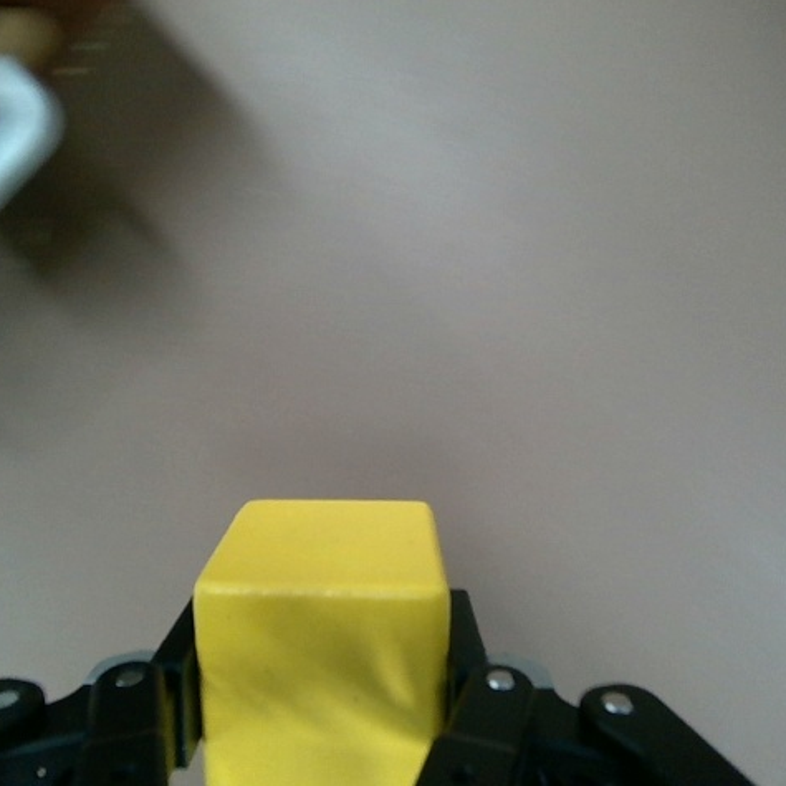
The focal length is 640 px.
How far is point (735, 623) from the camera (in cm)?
39.1
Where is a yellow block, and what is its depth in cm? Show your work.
Position in the image: (325, 604)
Edges: (197, 643), (447, 643)
Apparent size = 447 − 197 = 250 px
True size ≈ 4.9 cm
Depth = focal length × true size / apparent size = 640 × 4.9 / 250 = 12.5 cm
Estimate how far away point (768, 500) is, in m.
0.382
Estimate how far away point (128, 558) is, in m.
0.421
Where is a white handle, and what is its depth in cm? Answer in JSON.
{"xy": [19, 136], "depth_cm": 26.8}
